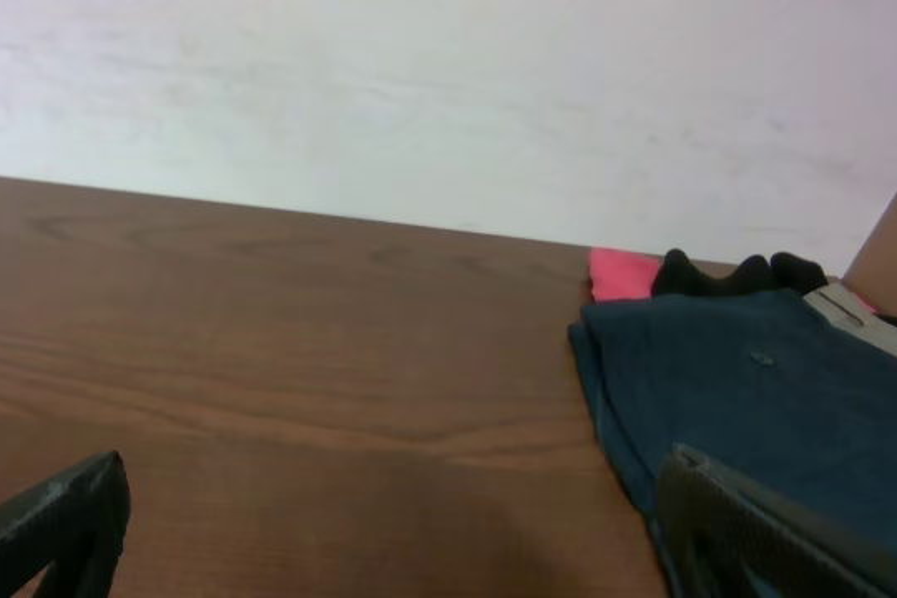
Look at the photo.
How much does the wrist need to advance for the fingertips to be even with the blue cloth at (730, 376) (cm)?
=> 22.8
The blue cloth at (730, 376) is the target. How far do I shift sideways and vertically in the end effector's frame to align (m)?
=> right 0.224 and down 0.123
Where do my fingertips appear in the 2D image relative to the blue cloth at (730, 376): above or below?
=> below
